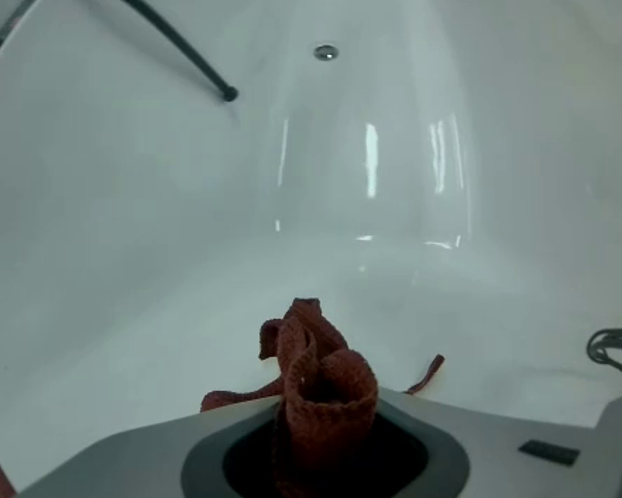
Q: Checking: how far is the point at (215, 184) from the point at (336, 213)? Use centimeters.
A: about 21.4 cm
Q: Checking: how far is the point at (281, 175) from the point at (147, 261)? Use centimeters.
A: about 29.4 cm
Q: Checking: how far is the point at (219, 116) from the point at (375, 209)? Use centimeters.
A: about 30.2 cm
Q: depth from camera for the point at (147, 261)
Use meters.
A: about 0.196 m
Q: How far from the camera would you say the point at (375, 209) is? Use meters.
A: about 0.395 m
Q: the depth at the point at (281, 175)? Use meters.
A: about 0.420 m
